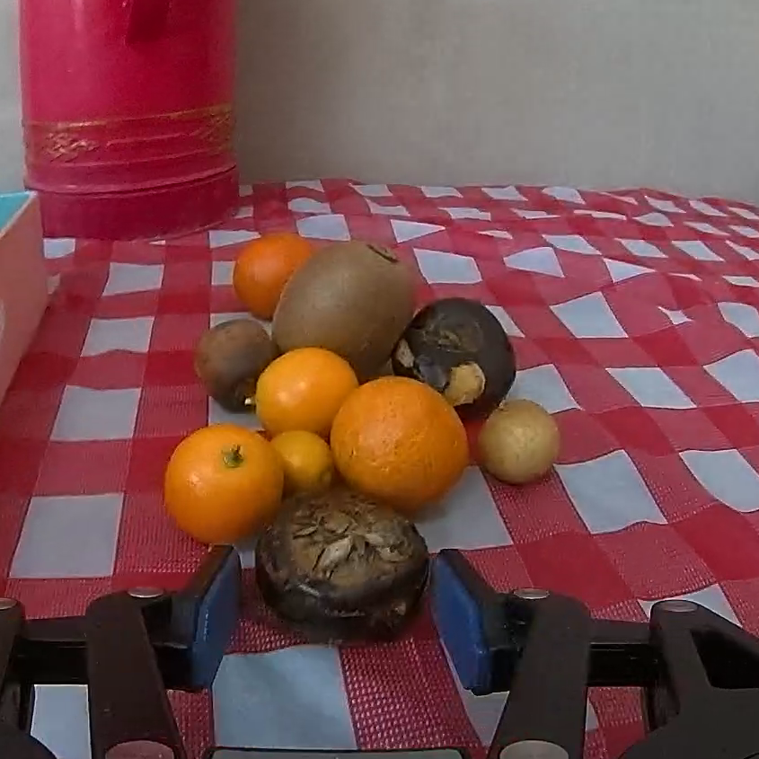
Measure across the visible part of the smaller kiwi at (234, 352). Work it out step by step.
Real size ≈ 3.0 cm
Endpoints: (214, 398), (250, 320)
Size in the image = √((250 − 214)² + (398 − 320)²) = 86 px
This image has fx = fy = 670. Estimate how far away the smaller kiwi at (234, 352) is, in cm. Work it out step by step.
Depth = focal length × real size ÷ size in the image = 670 × 3.0 ÷ 86 = 23.4 cm
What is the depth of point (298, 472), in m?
0.181
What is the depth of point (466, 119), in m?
0.525
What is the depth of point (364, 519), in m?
0.151
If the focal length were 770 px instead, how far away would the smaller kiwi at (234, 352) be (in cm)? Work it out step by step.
Depth = focal length × real size ÷ size in the image = 770 × 3.0 ÷ 86 = 26.9 cm
